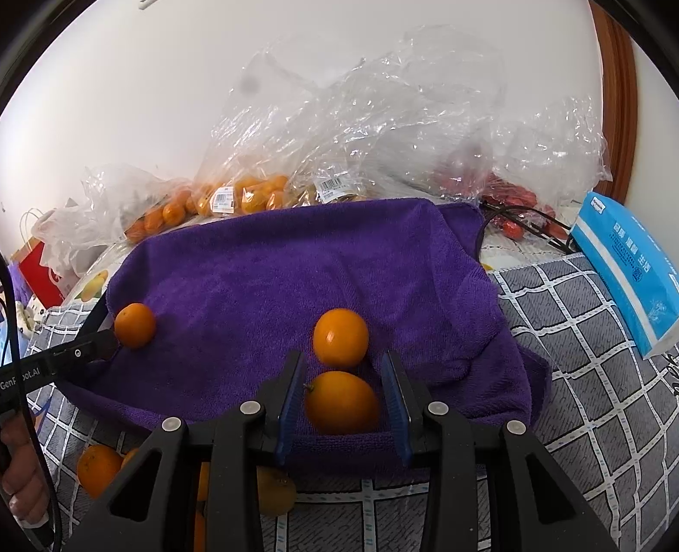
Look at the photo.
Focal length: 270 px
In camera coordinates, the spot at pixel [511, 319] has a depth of 15.3 centimetres.
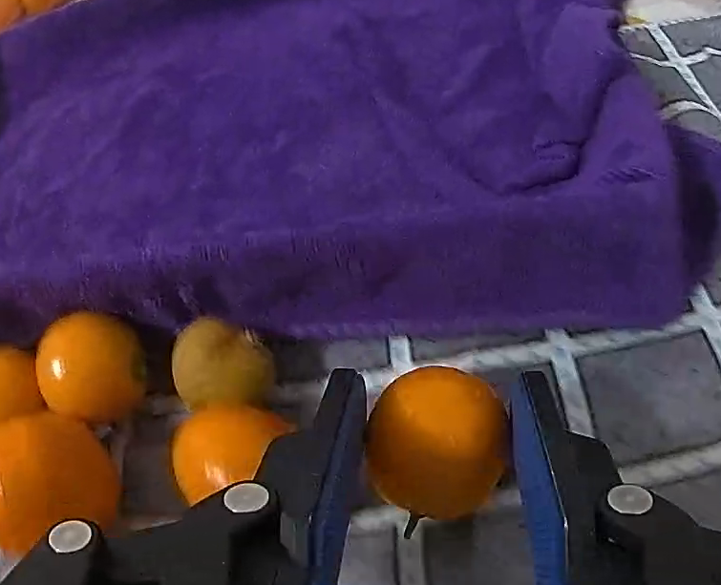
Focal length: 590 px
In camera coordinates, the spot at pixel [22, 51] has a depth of 29.2 centimetres.
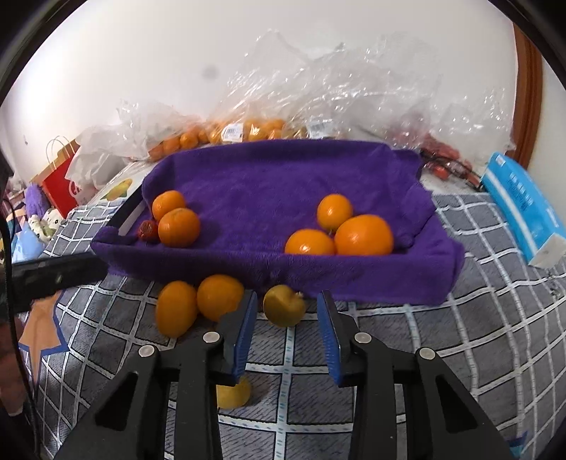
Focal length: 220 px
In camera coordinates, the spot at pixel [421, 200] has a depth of 15.6 centimetres.
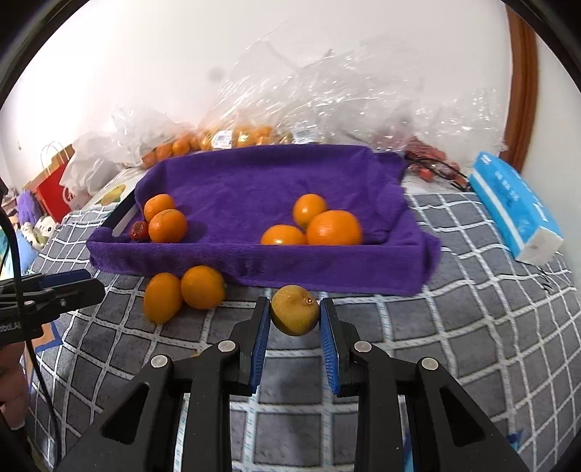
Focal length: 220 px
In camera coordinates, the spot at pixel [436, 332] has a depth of 12.6 centimetres.
